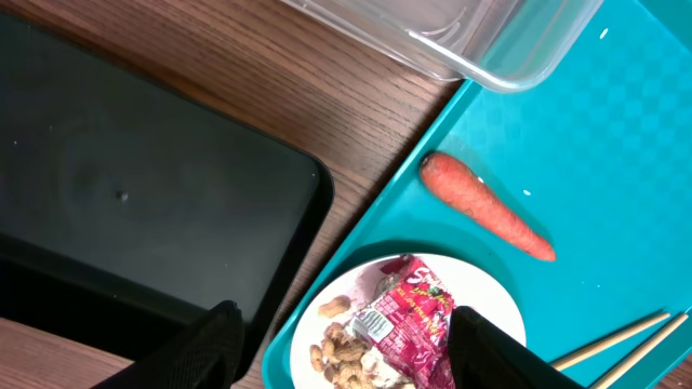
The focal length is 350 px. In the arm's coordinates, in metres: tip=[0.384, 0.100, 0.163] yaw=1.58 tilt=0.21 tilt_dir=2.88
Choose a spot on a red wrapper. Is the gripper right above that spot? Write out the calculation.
Red wrapper: pixel (404, 319)
Where the gripper would land: (332, 185)
Error right in the picture ≈ 0.054 m
Error up in the picture ≈ -0.101 m
Picture right, in the arm's axes = (cos(yaw), sin(yaw)) = (cos(1.58), sin(1.58)) = (-0.009, 1.000)
Picture up, in the arm's axes = (-sin(yaw), cos(yaw)) = (-1.000, -0.009)
Move = error right × picture right + error up × picture up = 0.054 × (-0.009, 1.000) + (-0.101) × (-1.000, -0.009) = (0.101, 0.055) m
Goal = tip + move = (0.384, 0.100) + (0.101, 0.055) = (0.485, 0.155) m
Length of the move = √(0.101² + 0.055²) = 0.115 m
Lined up (within 0.02 m)? 0.115 ≥ 0.02, so no
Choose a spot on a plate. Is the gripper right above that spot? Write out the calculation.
Plate: pixel (477, 292)
Where the gripper would land: (332, 185)
Error right in the picture ≈ 0.110 m
Error up in the picture ≈ -0.081 m
Picture right, in the arm's axes = (cos(yaw), sin(yaw)) = (cos(1.58), sin(1.58)) = (-0.009, 1.000)
Picture up, in the arm's axes = (-sin(yaw), cos(yaw)) = (-1.000, -0.009)
Move = error right × picture right + error up × picture up = 0.110 × (-0.009, 1.000) + (-0.081) × (-1.000, -0.009) = (0.080, 0.111) m
Goal = tip + move = (0.384, 0.100) + (0.080, 0.111) = (0.464, 0.211) m
Length of the move = √(0.080² + 0.111²) = 0.137 m
Lined up (within 0.02 m)? 0.137 ≥ 0.02, so no
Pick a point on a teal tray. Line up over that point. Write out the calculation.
Teal tray: pixel (575, 145)
Where the gripper would land: (332, 185)
Error right in the picture ≈ 0.177 m
Error up in the picture ≈ 0.030 m
Picture right, in the arm's axes = (cos(yaw), sin(yaw)) = (cos(1.58), sin(1.58)) = (-0.009, 1.000)
Picture up, in the arm's axes = (-sin(yaw), cos(yaw)) = (-1.000, -0.009)
Move = error right × picture right + error up × picture up = 0.177 × (-0.009, 1.000) + 0.030 × (-1.000, -0.009) = (-0.032, 0.177) m
Goal = tip + move = (0.384, 0.100) + (-0.032, 0.177) = (0.352, 0.277) m
Length of the move = √((-0.032)² + 0.177²) = 0.180 m
Lined up before moving (within 0.02 m)? 0.180 ≥ 0.02, so no
